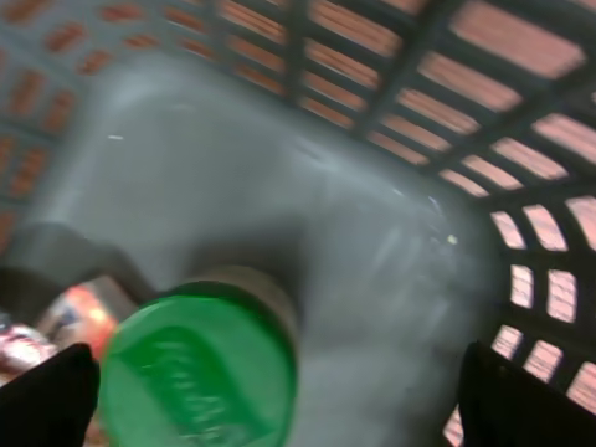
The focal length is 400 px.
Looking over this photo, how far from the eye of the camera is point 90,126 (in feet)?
0.668

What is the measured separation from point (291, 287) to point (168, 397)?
0.095m

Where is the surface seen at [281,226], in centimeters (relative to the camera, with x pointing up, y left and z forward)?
(-0.2, 0.9, 21.1)

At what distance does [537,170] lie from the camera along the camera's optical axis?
0.458 ft

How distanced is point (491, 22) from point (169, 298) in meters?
0.114

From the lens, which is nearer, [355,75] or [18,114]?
[355,75]

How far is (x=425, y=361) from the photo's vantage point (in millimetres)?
208

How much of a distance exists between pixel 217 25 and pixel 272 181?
0.082 metres

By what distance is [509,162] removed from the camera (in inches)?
5.69

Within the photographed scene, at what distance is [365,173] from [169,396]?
0.448 ft

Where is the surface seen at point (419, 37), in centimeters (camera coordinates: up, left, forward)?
(4.7, -3.1, 10.6)

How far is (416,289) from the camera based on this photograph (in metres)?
0.208

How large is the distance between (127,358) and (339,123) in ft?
0.428

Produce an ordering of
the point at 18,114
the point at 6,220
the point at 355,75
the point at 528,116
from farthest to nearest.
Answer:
the point at 6,220, the point at 18,114, the point at 355,75, the point at 528,116

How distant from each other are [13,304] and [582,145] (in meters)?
0.256

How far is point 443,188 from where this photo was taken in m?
0.194

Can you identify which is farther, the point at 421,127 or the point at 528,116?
the point at 421,127

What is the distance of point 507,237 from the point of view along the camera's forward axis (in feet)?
0.607

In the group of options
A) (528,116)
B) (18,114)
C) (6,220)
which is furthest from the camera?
(6,220)

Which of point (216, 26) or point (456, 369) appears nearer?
point (216, 26)

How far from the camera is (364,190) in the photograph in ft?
0.685

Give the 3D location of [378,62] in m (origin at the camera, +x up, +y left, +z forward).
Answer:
(0.049, -0.024, 0.125)

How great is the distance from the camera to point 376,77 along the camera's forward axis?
134 mm
